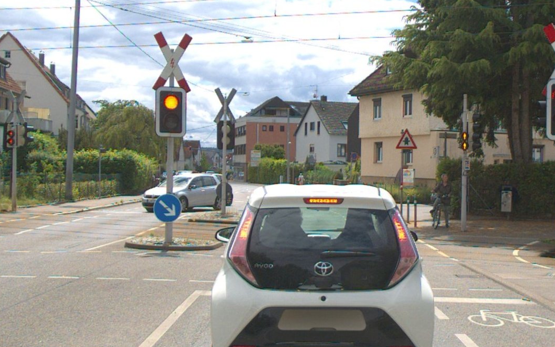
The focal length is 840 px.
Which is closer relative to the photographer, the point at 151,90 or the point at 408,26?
the point at 151,90

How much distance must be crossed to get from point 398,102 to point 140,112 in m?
27.3

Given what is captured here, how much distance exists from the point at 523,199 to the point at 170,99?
15082mm

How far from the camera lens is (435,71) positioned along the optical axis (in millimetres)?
25934

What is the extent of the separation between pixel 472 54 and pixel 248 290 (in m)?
22.6

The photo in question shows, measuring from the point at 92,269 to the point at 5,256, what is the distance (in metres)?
3.06

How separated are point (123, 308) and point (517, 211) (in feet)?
69.5

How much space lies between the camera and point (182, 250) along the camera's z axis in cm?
1766

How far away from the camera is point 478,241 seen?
23410 mm

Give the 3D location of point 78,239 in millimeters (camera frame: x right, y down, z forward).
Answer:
(-4842, 1542, 20940)

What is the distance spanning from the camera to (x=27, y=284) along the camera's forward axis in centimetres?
1220

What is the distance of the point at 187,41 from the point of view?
18.3 meters

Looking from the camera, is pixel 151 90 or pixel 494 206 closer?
pixel 151 90

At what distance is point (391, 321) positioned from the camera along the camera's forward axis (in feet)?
19.1

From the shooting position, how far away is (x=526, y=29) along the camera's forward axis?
2549 cm

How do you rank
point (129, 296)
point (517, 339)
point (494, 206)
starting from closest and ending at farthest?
point (517, 339), point (129, 296), point (494, 206)

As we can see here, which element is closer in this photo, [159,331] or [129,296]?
[159,331]

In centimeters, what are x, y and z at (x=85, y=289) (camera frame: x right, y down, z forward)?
(-260, 149, 1160)

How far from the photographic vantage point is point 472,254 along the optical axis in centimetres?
1946

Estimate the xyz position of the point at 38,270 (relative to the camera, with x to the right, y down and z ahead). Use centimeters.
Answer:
(-380, 147, 1370)

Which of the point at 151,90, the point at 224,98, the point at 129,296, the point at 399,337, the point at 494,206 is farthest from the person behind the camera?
the point at 494,206

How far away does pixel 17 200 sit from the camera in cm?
3242

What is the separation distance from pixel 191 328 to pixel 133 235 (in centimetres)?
1419
